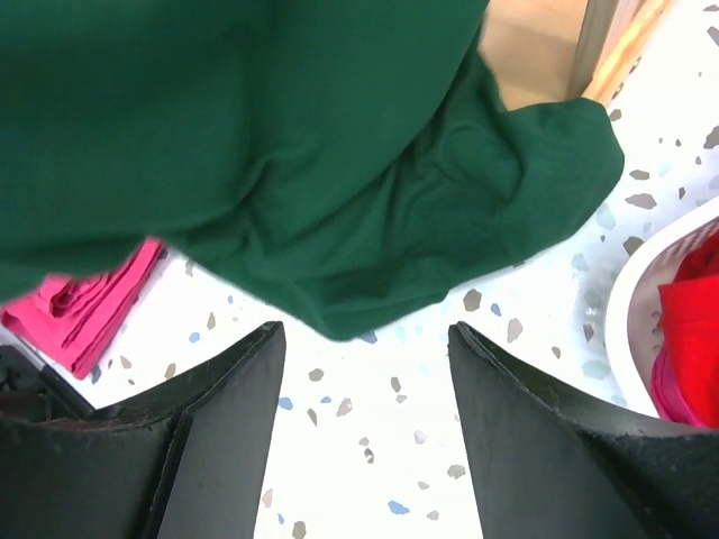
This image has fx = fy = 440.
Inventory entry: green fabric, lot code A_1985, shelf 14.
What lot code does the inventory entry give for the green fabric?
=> A_1985
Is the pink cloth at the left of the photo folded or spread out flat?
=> The pink cloth is folded.
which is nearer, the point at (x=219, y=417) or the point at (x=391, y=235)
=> The point at (x=219, y=417) is in front.
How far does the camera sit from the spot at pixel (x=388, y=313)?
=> It's about 14 inches away.
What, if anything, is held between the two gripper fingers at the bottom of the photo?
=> Nothing between the fingertips
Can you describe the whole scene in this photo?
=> A dark green cloth hangs across the top of the view, above a white surface speckled with grey and bluish chips. Folded pink fabric lies at the left, and a white basket with red fabric in it sits at the right. Two dark gripper fingers reach in from the bottom, and a light brown object is partly visible at the top right.
